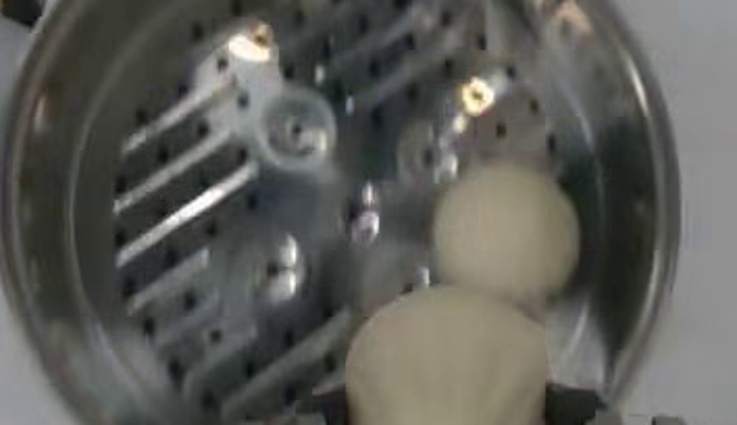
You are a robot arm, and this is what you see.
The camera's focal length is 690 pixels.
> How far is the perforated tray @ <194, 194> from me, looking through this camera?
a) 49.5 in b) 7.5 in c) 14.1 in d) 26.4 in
c
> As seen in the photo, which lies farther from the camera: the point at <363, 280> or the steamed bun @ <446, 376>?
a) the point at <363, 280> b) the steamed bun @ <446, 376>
a
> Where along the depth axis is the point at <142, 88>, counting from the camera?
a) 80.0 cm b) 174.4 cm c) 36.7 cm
c
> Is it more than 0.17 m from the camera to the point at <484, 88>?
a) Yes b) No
a
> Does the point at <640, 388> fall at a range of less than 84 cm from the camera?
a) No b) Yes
b
